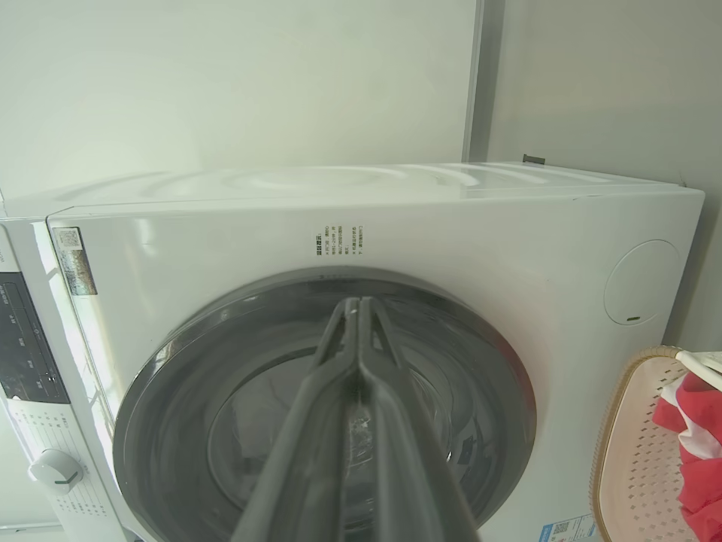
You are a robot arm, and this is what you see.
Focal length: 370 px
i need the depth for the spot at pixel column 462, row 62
944 millimetres

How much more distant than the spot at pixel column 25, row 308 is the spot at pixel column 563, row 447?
102 millimetres

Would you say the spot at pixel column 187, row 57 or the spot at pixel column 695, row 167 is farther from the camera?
The spot at pixel column 187, row 57

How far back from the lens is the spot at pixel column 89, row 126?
907 millimetres

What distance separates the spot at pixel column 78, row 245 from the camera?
361 millimetres

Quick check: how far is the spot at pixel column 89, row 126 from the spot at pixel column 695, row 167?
1178 millimetres

